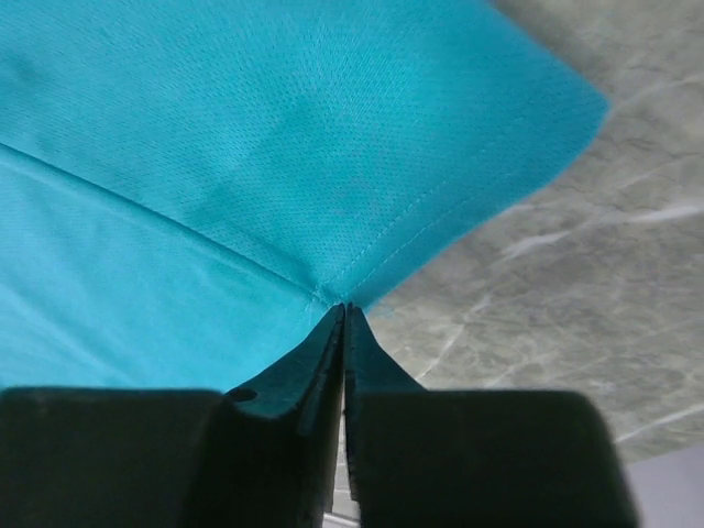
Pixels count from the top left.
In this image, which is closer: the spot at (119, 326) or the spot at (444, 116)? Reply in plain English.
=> The spot at (444, 116) is nearer the lens.
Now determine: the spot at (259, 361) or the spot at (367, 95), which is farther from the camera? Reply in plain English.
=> The spot at (259, 361) is farther.
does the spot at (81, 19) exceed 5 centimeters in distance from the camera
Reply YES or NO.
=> YES
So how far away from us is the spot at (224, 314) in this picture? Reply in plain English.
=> It's 18.4 centimeters away.
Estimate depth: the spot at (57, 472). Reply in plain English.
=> Its depth is about 3.0 centimeters.
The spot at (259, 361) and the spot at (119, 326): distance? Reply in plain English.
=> Around 6.6 centimeters.
